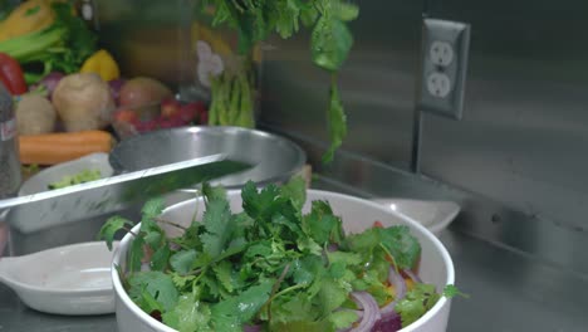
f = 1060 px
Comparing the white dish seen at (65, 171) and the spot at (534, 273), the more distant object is the white dish seen at (65, 171).
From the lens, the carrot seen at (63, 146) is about 1.60 m away.
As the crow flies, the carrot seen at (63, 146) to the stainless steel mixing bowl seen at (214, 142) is 0.25 m.
